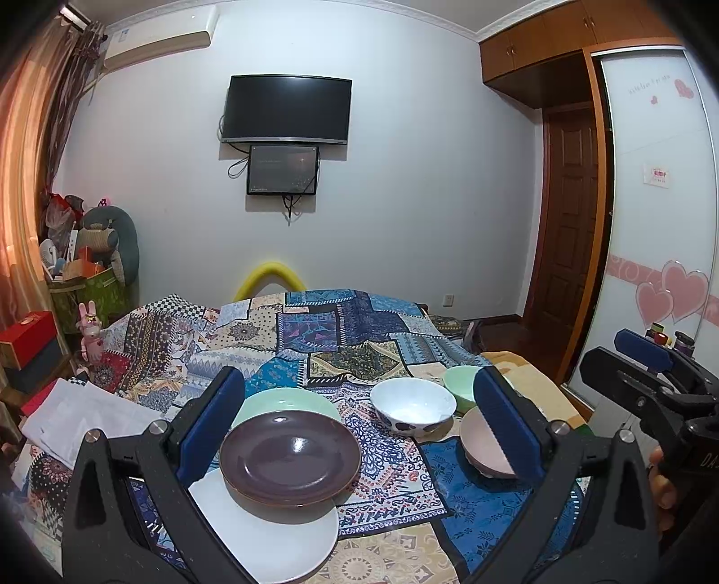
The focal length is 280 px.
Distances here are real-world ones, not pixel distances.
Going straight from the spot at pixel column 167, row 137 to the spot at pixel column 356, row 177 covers 1.21 m.
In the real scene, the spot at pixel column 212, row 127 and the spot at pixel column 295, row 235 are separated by 0.85 m, point to point.
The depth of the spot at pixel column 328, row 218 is 1.59 m.
